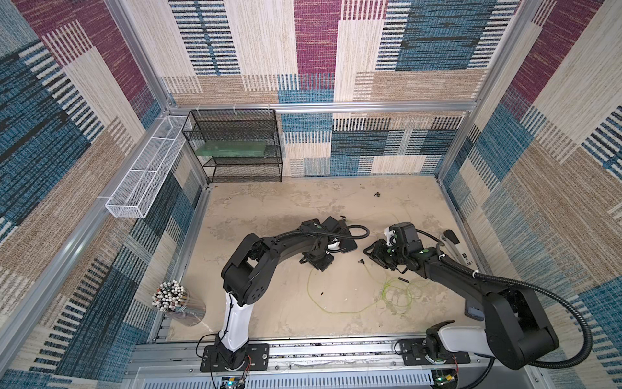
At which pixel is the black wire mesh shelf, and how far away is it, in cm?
(236, 145), 108.3 cm
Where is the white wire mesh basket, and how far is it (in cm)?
(154, 171), 72.7 cm
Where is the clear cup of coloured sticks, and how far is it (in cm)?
(171, 298), 68.3 cm
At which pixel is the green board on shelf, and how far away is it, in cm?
(203, 148), 103.1 cm
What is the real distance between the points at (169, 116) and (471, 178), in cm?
124.2
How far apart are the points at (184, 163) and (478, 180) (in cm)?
125.0
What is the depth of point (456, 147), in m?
1.120
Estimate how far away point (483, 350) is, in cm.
51.6
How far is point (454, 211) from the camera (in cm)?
115.1
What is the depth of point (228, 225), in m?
1.066
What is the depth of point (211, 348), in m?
0.761
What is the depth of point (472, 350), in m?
0.554
